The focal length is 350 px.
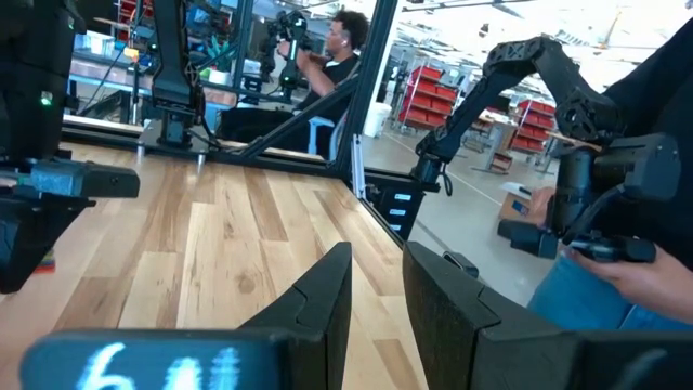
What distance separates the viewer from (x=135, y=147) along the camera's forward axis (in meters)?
0.665

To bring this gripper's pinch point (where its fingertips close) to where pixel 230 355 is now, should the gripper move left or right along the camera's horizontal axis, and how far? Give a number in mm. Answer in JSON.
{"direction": "left", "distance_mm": 22}

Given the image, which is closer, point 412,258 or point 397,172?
point 412,258

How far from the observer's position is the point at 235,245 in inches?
17.93

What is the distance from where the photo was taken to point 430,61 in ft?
14.327

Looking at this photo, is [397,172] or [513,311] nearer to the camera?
[513,311]

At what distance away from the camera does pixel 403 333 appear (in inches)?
14.95

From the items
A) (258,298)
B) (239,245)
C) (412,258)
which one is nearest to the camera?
(412,258)

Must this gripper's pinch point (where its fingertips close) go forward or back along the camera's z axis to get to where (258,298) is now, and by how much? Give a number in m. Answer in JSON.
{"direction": "forward", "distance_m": 0.261}

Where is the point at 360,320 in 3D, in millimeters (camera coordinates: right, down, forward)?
(12, 133, 380)

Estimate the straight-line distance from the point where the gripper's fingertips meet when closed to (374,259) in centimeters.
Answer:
41.5

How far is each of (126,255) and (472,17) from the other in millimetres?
4854

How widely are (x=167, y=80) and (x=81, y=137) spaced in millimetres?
195

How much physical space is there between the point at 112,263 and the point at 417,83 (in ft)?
14.358

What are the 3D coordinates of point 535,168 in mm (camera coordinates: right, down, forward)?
(2498, -392, 4670)

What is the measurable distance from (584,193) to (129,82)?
175.3cm

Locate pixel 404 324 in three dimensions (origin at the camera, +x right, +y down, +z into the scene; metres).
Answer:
(0.063, 0.142, 0.394)

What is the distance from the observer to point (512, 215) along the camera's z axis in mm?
3571

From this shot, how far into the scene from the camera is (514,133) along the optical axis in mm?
4499

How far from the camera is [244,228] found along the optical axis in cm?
50.1

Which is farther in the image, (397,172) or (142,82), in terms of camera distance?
(142,82)

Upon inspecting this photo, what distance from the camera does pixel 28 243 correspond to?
0.242 meters

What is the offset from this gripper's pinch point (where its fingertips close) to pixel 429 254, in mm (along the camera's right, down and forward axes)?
(12, -4, -14)

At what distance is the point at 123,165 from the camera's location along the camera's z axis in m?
0.599

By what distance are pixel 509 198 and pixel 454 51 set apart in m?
2.023

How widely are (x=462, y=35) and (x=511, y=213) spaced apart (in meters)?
2.324

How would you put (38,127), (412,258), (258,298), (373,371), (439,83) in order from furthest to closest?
(439,83), (258,298), (373,371), (38,127), (412,258)
